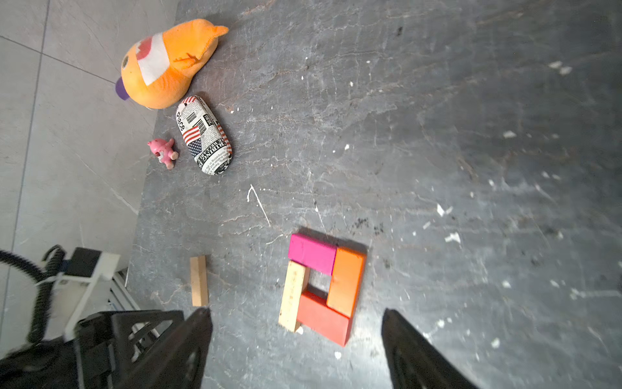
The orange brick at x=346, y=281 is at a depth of 22.9 centimetres.
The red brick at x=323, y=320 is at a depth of 23.9 centimetres.
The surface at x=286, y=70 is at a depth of 30.6 centimetres.
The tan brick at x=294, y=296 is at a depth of 26.2 centimetres.
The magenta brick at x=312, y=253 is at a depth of 25.2 centimetres.
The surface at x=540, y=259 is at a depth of 16.5 centimetres.
